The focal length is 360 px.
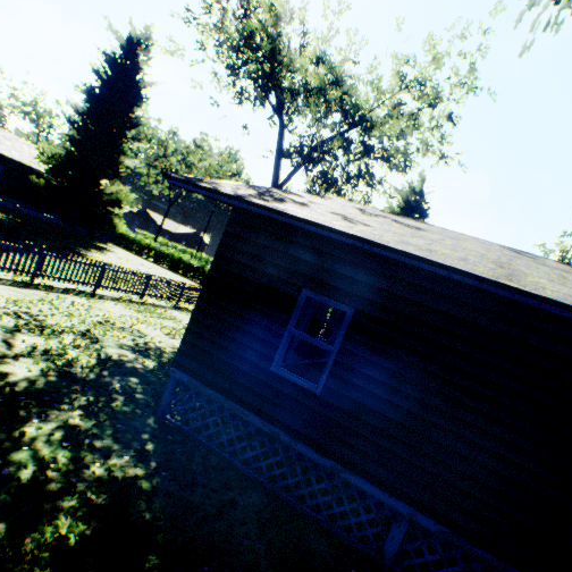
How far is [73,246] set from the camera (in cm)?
2861

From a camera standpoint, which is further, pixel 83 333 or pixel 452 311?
pixel 83 333

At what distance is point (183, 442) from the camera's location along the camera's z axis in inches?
265

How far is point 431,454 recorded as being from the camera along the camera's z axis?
5.17 metres

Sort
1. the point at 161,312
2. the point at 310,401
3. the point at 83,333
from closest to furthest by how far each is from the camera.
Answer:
the point at 310,401
the point at 83,333
the point at 161,312

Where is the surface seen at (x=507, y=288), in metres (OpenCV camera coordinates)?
(2.59, 0.04, 4.04)

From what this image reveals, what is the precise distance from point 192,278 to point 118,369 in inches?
1224

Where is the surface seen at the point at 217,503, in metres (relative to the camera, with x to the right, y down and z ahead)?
(-1.04, 3.34, 5.43)

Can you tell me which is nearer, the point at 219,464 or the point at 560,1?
the point at 219,464

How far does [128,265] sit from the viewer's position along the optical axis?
30.9 metres

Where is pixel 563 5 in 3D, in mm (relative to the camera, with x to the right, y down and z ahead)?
(4868, -4885, 6357)

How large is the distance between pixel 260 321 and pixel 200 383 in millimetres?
1753

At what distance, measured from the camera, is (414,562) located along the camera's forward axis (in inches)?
200

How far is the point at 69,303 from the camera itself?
12991 millimetres

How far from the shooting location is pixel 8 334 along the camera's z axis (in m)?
8.88

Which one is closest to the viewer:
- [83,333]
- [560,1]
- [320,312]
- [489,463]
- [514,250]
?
[489,463]

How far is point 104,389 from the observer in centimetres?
782

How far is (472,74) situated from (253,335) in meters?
22.1

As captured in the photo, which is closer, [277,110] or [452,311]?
[452,311]

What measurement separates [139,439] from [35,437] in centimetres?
149

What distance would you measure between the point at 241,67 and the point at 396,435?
2214 centimetres

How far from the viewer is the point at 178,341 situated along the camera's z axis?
1378 centimetres

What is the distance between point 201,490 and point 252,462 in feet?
3.80
